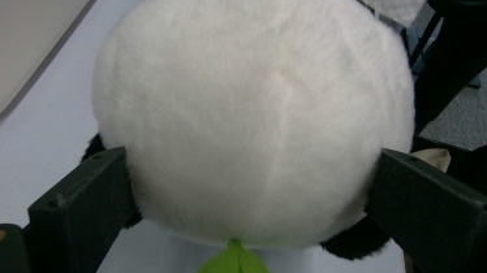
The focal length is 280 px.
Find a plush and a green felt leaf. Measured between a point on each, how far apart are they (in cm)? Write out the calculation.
Plush: pixel (253, 94), depth ~ 9.0 cm
Green felt leaf: pixel (220, 268), depth ~ 7.4 cm
Gap across the image ~ 4.9 cm
Depth gap = 9.0 - 7.4 = 1.6 cm
Distance = sqrt(gap across the image**2 + depth gap**2) = sqrt(4.9**2 + 1.6**2) = 5.2 cm
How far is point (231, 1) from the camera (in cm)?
9.1
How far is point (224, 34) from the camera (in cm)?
8.9
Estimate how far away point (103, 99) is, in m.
0.099
